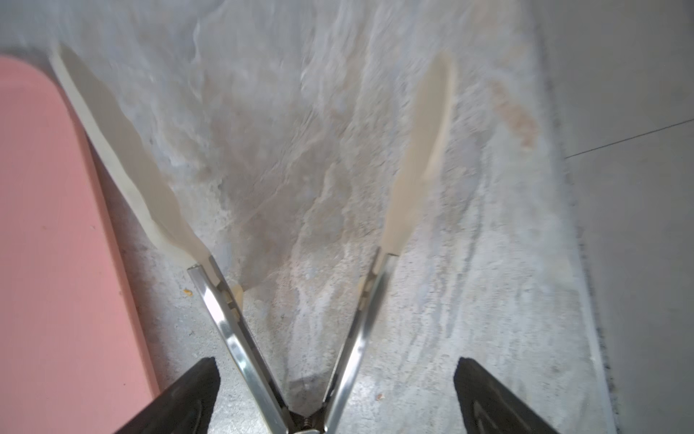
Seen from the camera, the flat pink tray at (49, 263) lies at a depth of 13.4cm.
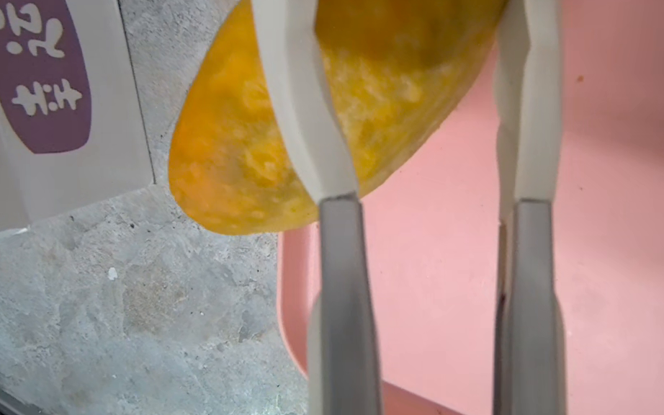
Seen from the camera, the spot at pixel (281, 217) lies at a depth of 14.6cm.
